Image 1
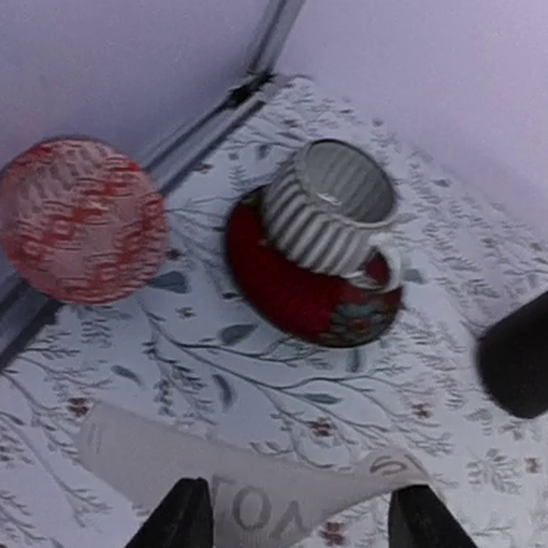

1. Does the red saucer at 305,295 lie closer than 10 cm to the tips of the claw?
no
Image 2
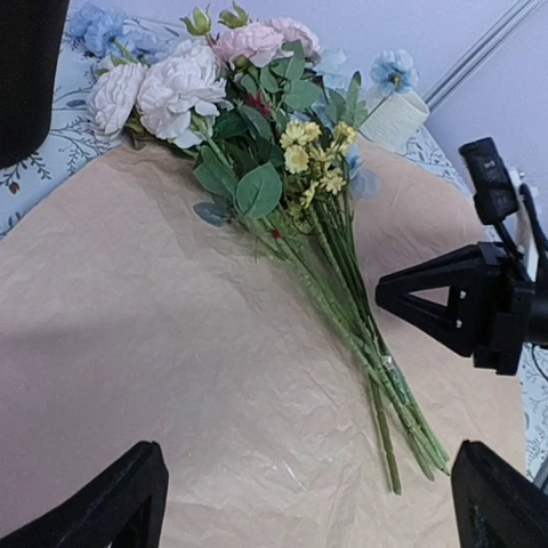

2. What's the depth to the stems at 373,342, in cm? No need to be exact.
around 30 cm
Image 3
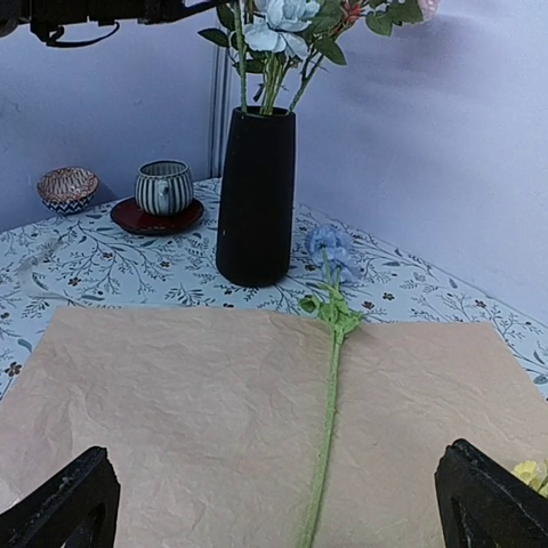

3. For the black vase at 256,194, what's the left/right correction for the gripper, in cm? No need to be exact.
left 2 cm
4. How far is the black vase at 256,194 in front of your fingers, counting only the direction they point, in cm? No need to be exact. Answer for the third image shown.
around 36 cm
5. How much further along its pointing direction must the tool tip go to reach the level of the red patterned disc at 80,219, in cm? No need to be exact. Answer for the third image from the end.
around 24 cm
